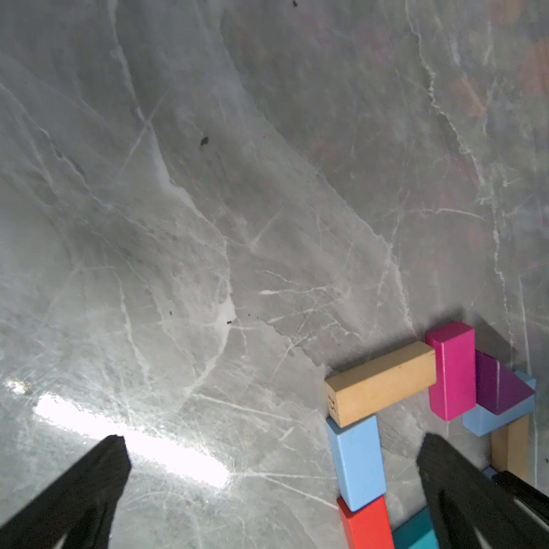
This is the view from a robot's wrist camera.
How far are the pincers' tips from the tan block at (377, 384)? I need it in mm. No need to be exact. Say it as you would aloud.
Answer:
One hundred eleven millimetres
gripper pushed 90 millimetres where it points... still short of the light blue block at (355, 444)? (yes/no)
Answer:
No
Operator question: is the light blue block at (355, 444) on the right of the gripper? (yes/no)
Answer:
Yes
The magenta block at (453, 340), relative to the gripper: left side or right side?
Answer:
Right
